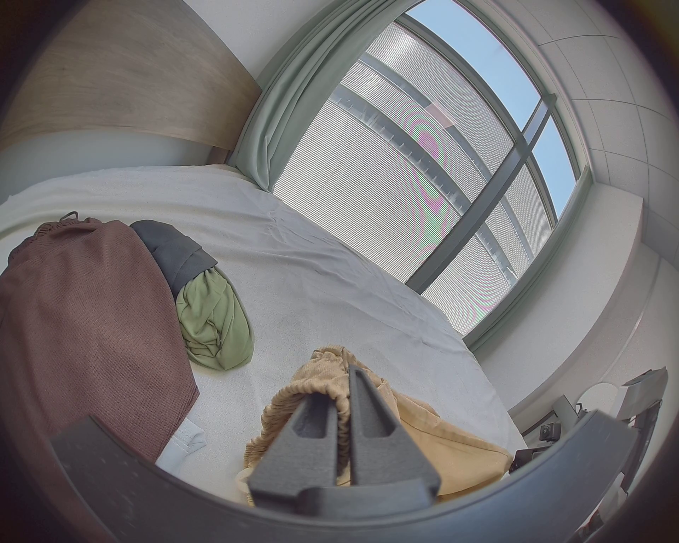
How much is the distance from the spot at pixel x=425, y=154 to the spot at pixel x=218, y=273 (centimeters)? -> Close to 136.1 cm.
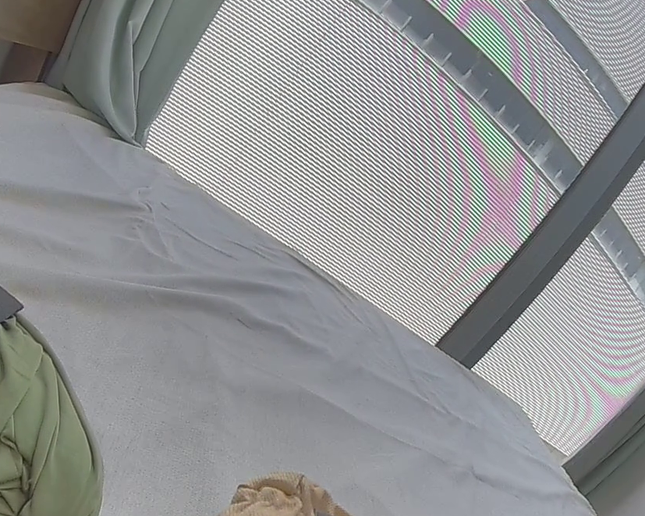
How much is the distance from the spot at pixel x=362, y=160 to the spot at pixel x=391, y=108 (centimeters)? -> Close to 18.1 cm.
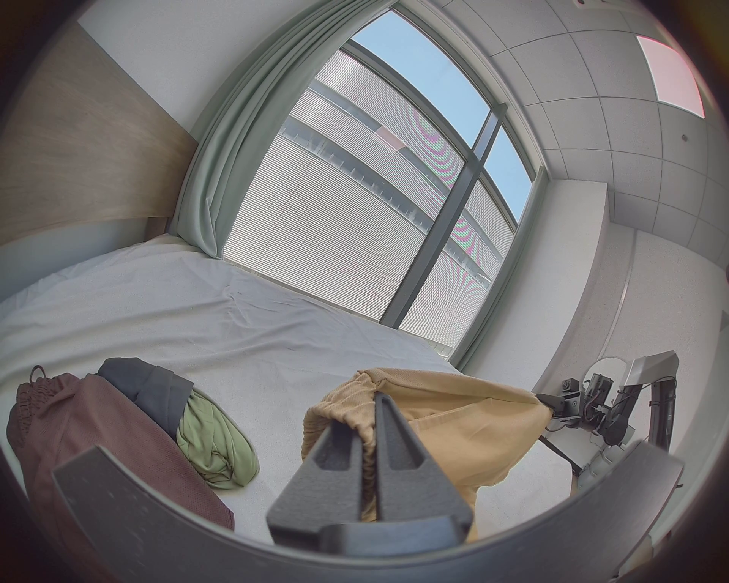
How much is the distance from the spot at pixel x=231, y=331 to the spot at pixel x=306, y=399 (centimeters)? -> Close to 26.8 cm.
